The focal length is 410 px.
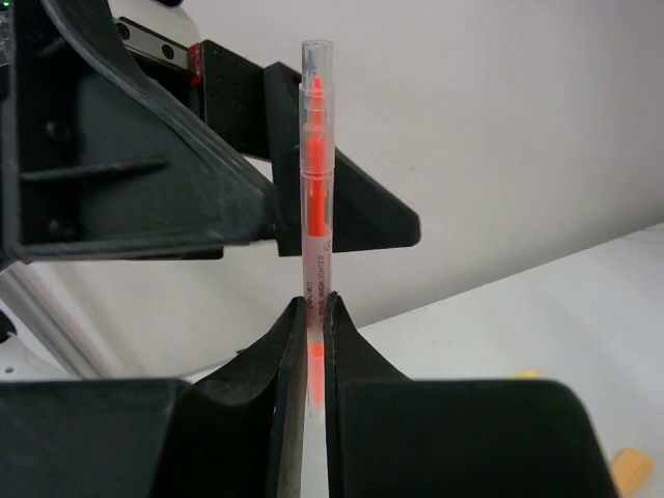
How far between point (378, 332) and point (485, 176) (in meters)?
0.291

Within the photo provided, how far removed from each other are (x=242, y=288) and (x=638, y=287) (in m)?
0.572

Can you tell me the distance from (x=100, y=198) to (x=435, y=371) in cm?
49.4

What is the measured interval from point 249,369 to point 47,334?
766 mm

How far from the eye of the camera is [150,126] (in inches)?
4.39

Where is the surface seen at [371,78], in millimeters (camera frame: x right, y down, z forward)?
(52, -236, 556)

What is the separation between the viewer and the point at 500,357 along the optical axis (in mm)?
518

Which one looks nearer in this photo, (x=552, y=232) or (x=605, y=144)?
(x=605, y=144)

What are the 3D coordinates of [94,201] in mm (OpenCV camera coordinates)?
(-74, -15, 125)

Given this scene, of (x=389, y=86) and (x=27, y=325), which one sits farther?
(x=27, y=325)

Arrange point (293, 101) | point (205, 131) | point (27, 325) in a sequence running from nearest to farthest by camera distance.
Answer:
point (205, 131) < point (293, 101) < point (27, 325)

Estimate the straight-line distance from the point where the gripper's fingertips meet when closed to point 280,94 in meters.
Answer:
0.117

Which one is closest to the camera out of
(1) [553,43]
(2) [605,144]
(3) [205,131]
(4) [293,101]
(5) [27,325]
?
(3) [205,131]

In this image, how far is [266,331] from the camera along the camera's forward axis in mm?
725

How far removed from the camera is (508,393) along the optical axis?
0.033 m

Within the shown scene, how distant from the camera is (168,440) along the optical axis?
3.1 centimetres

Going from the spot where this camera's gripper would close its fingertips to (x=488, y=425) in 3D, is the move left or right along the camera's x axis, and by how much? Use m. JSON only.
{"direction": "right", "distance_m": 0.017}

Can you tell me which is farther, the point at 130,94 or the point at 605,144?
the point at 605,144

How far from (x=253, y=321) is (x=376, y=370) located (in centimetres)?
65.9

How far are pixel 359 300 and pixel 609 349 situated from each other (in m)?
0.363

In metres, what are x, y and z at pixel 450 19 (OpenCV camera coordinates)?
(0.152, -0.303, 0.529)

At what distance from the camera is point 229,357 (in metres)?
0.747

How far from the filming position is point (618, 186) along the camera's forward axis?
0.630 m

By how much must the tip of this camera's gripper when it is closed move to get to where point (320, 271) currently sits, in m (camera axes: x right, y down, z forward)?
(0.001, -0.013, -0.018)

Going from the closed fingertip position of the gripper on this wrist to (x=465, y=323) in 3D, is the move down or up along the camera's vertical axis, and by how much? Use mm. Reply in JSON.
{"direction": "down", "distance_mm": 84}

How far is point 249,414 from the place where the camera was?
0.044 metres

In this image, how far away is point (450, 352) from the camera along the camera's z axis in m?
0.557
